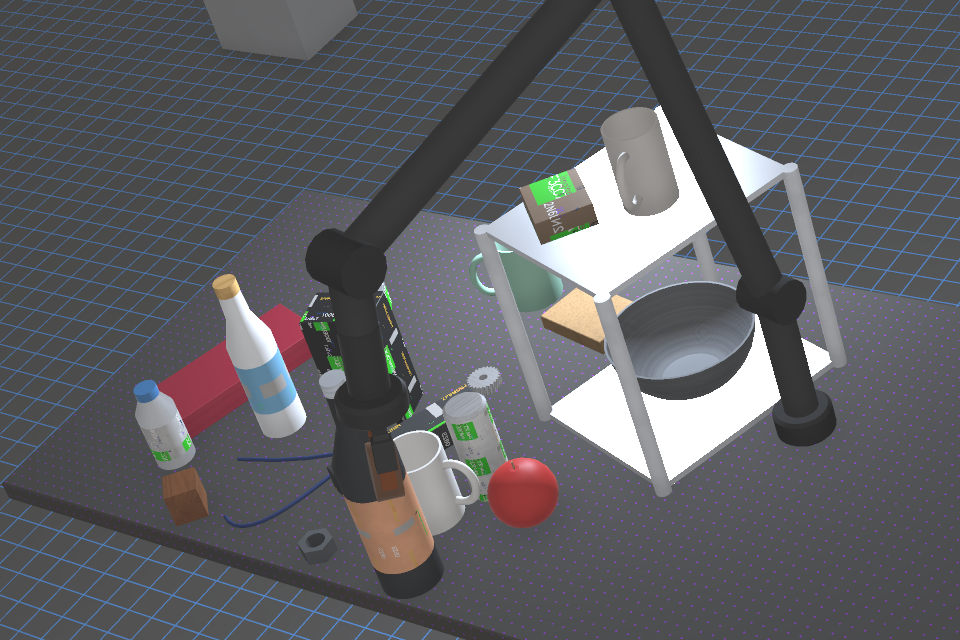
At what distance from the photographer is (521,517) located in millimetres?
2878

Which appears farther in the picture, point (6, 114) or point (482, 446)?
point (6, 114)

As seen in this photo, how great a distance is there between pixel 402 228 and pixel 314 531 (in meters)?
0.710

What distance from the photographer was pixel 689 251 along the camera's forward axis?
4.655 meters

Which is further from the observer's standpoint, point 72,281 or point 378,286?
point 72,281

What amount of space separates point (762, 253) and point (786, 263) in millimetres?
1816

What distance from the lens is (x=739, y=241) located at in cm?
272.2

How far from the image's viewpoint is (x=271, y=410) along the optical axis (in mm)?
3168

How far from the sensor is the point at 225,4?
224.32 inches

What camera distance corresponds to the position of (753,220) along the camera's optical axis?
8.920 feet

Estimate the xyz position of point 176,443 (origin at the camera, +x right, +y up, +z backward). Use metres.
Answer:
(-0.386, -0.157, -3.187)

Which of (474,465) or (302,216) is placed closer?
(474,465)

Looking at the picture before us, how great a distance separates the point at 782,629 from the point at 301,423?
2.588 feet

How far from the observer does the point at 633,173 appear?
9.194ft

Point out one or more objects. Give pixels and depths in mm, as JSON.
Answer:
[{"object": "bottle", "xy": [162, 427], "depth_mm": 3167}, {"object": "nut", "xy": [317, 546], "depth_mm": 2967}]

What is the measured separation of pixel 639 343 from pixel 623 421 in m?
0.114

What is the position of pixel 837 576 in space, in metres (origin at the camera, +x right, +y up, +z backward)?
(0.386, -0.277, -2.709)

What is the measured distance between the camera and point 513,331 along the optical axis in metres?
2.986
